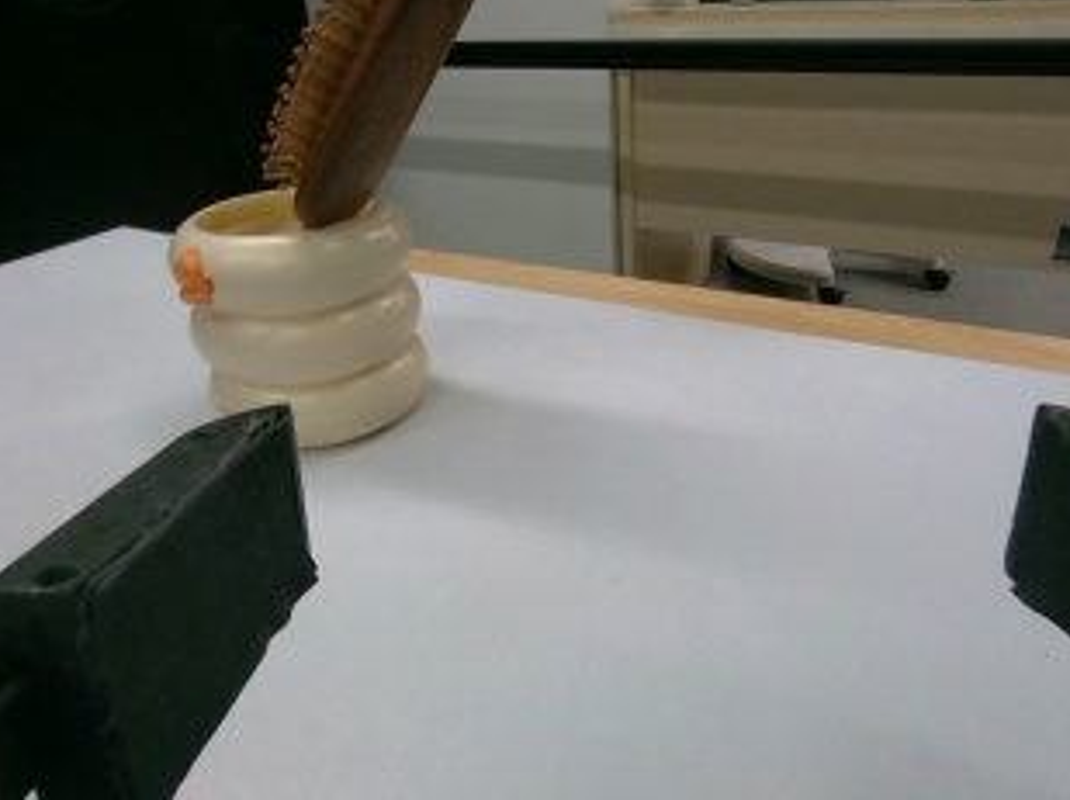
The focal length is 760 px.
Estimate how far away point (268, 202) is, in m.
0.356
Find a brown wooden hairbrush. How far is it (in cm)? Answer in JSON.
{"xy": [382, 29], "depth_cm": 25.8}
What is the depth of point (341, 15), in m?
0.266
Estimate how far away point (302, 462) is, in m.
0.333
